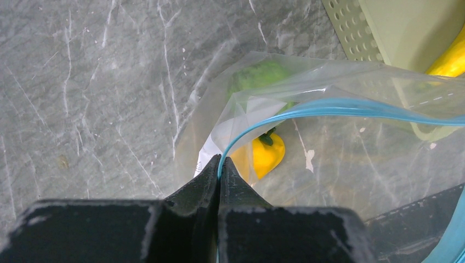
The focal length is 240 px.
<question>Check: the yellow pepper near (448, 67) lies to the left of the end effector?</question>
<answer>no</answer>
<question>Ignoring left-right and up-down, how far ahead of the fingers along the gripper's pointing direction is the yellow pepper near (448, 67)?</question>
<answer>5.7 inches</answer>
